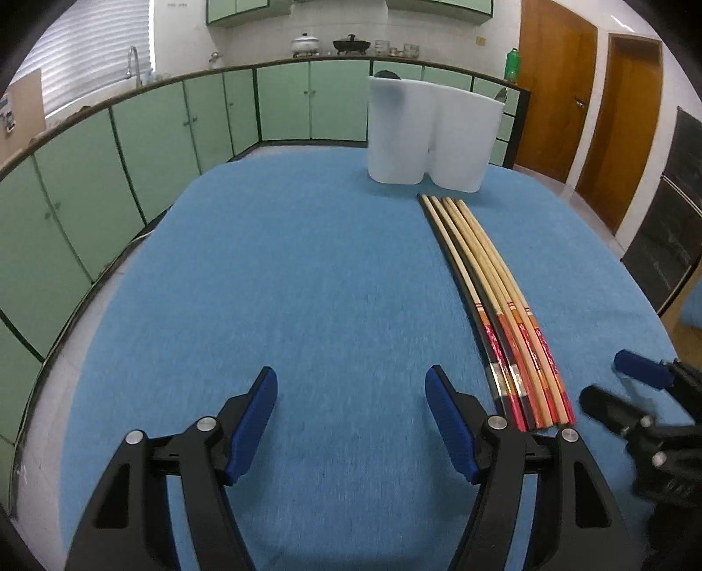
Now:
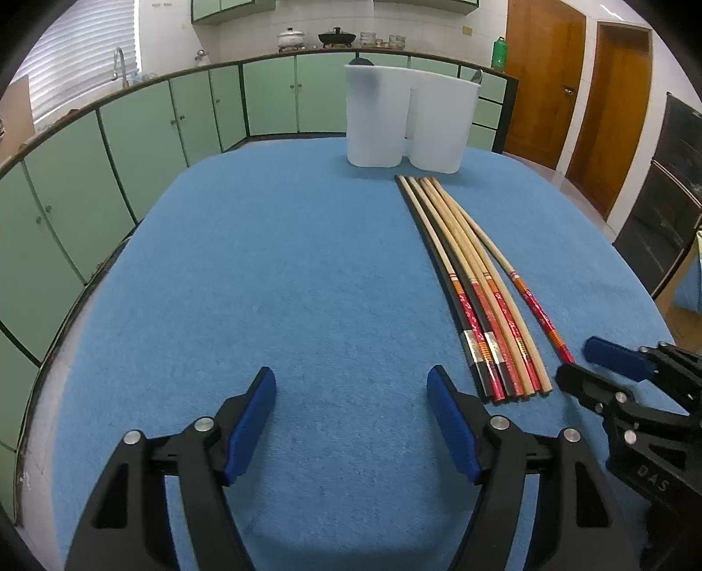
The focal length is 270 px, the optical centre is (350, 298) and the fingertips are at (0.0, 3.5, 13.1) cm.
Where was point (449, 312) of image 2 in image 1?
[475, 343]
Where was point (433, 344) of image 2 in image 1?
[454, 374]
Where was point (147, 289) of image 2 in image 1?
[160, 301]
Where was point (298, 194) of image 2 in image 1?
[319, 208]
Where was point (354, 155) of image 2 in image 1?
[376, 170]
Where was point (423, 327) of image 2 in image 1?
[445, 357]
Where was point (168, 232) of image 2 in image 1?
[183, 241]
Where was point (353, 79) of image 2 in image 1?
[377, 92]
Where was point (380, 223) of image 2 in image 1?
[405, 245]
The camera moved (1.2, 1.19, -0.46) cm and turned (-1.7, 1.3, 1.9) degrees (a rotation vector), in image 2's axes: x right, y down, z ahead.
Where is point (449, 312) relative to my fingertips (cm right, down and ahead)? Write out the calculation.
Match in image 1: (475, 343)
Lens distortion: too large to triangulate
Depth ≈ 15.5 cm
Right of the camera ≈ 6.0 cm
Down from the camera ≈ 0.8 cm
Offset = (right, down, depth) - fingertips = (6.0, 0.8, 15.5) - (0.0, 3.5, 13.1) = (6.0, -2.7, 2.4) cm
Between the fingers? no
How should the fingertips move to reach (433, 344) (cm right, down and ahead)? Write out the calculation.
Match in image 1: (454, 374)
Lens distortion: too large to triangulate
Depth ≈ 14.0 cm
Right of the camera ≈ 4.5 cm
Down from the camera ≈ 2.5 cm
Offset = (right, down, depth) - fingertips = (4.5, 2.5, 14.0) - (0.0, 3.5, 13.1) = (4.5, -1.0, 0.9) cm
Between the fingers? maybe
